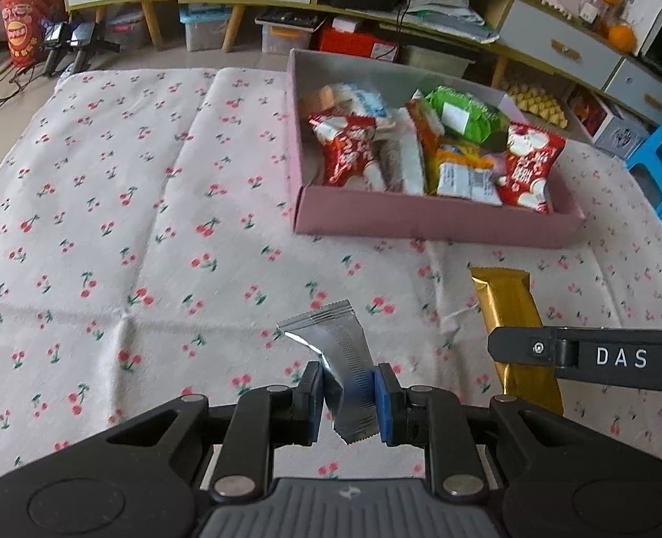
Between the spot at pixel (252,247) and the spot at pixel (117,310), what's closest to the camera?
The spot at pixel (117,310)
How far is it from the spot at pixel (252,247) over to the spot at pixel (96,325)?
~0.114 metres
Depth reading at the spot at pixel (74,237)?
~0.233 metres
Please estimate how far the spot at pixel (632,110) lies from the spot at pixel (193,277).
~1.581 metres
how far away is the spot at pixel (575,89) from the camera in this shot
~1.248 metres
